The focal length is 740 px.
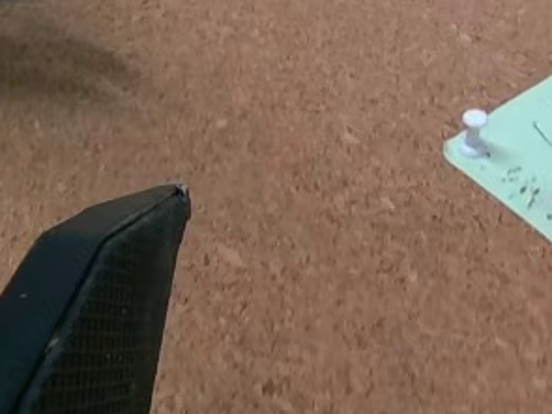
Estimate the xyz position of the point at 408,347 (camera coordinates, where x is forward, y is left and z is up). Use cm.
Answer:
(15.6, -2.9, -3.0)

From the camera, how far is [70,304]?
72 mm

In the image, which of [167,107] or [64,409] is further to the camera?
[167,107]

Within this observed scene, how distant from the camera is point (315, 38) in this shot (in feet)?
0.758

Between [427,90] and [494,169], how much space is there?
36 mm

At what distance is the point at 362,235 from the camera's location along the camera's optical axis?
0.582ft

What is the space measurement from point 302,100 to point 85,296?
14.5cm

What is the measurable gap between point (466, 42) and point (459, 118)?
1.48 inches

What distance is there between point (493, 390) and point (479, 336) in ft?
0.042

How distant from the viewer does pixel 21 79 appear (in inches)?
8.74

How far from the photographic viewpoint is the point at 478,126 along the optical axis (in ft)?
0.610

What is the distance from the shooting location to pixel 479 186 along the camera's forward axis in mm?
186

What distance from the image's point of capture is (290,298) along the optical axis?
0.545 feet

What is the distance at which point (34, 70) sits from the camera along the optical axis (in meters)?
0.225

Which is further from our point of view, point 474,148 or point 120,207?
point 474,148

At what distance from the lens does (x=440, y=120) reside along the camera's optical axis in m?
0.203

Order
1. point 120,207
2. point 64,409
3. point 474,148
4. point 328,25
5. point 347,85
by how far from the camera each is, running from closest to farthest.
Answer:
point 64,409 < point 120,207 < point 474,148 < point 347,85 < point 328,25

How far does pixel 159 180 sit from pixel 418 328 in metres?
0.076

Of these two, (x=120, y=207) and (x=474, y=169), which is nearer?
(x=120, y=207)

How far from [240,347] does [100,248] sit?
84mm

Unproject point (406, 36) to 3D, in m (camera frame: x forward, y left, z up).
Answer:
(0.230, -0.043, 0.055)

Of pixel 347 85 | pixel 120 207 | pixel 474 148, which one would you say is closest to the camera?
pixel 120 207

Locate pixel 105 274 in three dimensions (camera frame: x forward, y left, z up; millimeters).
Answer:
(77, 17, -7)
